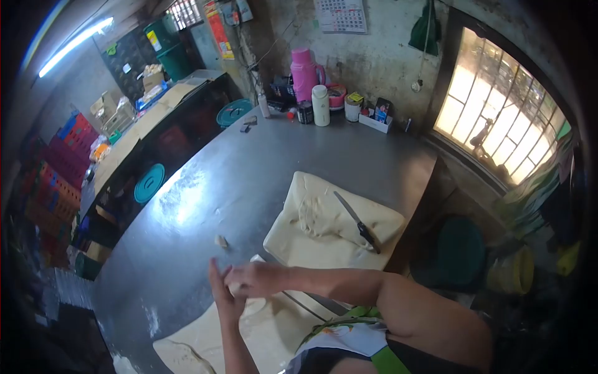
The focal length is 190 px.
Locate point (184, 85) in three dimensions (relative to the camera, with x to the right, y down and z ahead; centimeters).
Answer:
(-130.4, -125.4, 176.5)

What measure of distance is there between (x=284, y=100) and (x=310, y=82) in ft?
0.856

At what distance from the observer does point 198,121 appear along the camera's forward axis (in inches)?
79.43

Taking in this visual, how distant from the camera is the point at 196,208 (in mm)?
873

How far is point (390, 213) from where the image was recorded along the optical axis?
0.656 m

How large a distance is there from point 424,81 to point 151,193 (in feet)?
6.932

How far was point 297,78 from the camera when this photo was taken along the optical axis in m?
0.959

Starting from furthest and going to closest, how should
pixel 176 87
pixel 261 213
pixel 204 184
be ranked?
1. pixel 176 87
2. pixel 204 184
3. pixel 261 213

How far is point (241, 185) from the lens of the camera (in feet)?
2.999

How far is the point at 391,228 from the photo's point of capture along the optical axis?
0.617m

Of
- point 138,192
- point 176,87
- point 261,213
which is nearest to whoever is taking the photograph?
point 261,213

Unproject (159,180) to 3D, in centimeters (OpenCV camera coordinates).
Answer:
(-124.0, -8.6, 145.6)

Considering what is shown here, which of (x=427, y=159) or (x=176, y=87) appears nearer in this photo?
(x=427, y=159)

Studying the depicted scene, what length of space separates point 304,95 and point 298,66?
198 mm

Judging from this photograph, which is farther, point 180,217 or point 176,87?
point 176,87

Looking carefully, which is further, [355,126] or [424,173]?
[355,126]

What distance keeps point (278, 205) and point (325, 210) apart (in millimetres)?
215

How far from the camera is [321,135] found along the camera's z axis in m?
1.045

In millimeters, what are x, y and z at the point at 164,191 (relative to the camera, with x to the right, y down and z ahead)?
(-781, 8, 967)

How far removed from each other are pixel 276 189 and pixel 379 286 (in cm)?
63.7

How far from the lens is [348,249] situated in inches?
25.65

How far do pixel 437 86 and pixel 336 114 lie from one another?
0.610 m

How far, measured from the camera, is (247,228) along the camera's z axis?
31.06 inches
